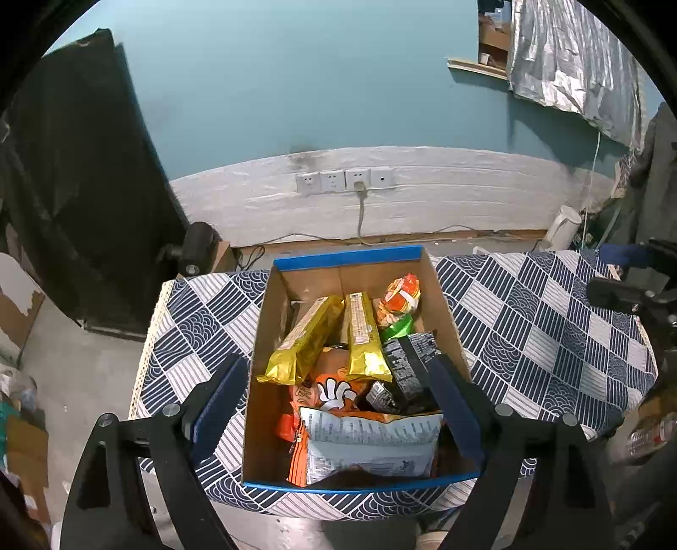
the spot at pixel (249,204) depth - 36.2in
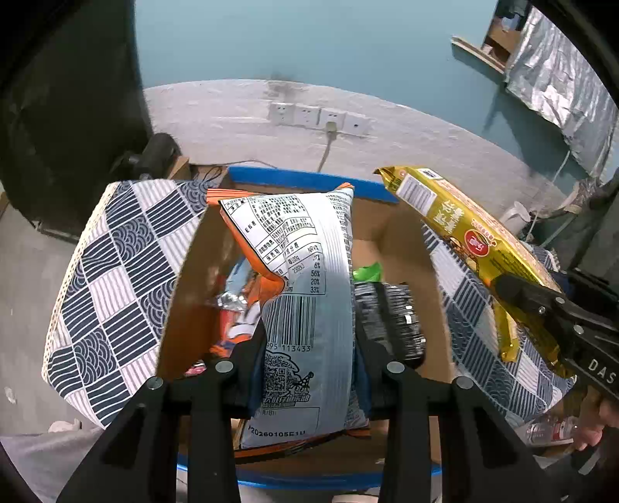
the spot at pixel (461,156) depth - 28.8in
